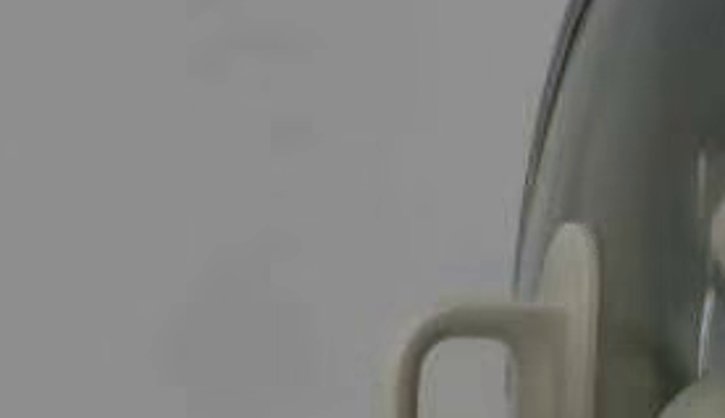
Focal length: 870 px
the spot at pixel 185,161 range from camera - 0.47 m
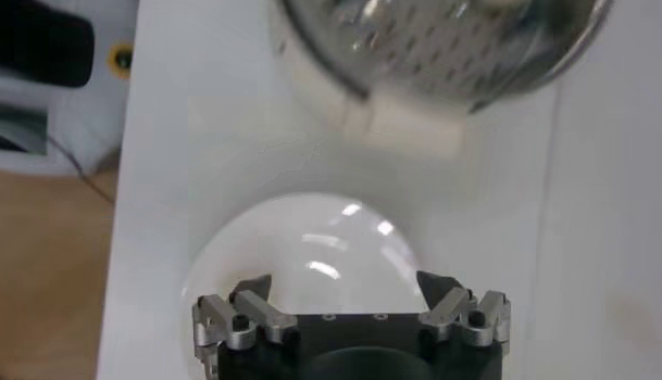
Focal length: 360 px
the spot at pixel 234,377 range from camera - 0.14 m
